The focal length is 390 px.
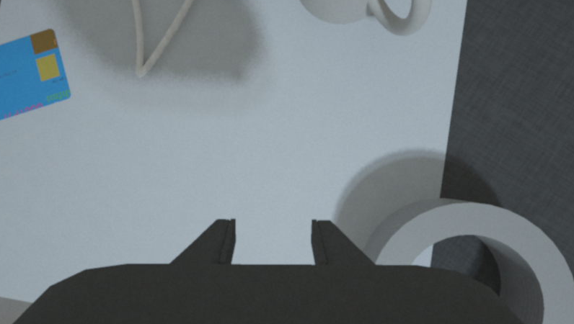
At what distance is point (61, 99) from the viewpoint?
0.28 meters

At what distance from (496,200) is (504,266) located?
0.140ft

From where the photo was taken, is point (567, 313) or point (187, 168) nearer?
point (567, 313)

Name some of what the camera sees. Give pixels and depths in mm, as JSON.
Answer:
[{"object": "card", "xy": [20, 77], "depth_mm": 284}]

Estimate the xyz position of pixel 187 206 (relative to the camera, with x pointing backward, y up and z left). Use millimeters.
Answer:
(-273, -31, 70)

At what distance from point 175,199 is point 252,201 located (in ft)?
0.18

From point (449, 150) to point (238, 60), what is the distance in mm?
158

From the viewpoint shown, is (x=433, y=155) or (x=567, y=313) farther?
(x=433, y=155)

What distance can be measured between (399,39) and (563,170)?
0.14 m

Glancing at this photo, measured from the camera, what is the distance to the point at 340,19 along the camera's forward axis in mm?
264

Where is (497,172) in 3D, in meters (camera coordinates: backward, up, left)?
(-0.262, -0.007, -0.140)

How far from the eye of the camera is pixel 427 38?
0.27 m

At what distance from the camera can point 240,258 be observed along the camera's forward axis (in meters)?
0.27

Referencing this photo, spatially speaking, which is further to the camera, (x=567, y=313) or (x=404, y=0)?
(x=404, y=0)

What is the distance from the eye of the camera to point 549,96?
0.858ft

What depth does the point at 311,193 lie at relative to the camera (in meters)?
0.27

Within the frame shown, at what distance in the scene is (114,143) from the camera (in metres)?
0.28

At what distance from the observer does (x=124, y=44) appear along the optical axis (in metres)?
0.28
